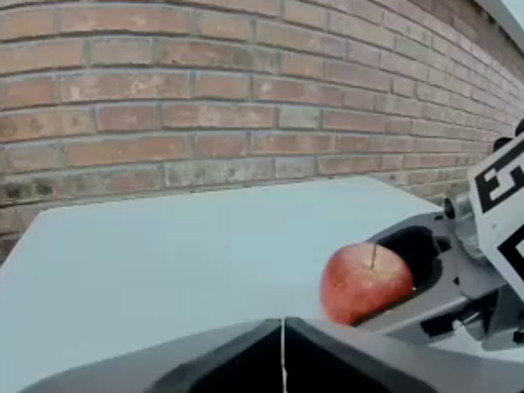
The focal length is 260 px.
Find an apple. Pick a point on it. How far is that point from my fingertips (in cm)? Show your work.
Where the fingertips would meet: pixel (302, 320), depth ≈ 11.0 cm
Apple: pixel (364, 276), depth ≈ 19.1 cm
Ahead = object depth − fingertip depth = 19.1 − 11.0 = 8.1 cm
Right of the fingertips ≈ 5.3 cm
Down from the fingertips ≈ 0.5 cm
Total distance = √(ahead² + right² + down²) = √(8.1² + 5.3² + 0.5²) = 9.7 cm
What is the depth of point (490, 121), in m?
1.109
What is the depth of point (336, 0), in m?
0.522
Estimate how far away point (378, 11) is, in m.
0.582
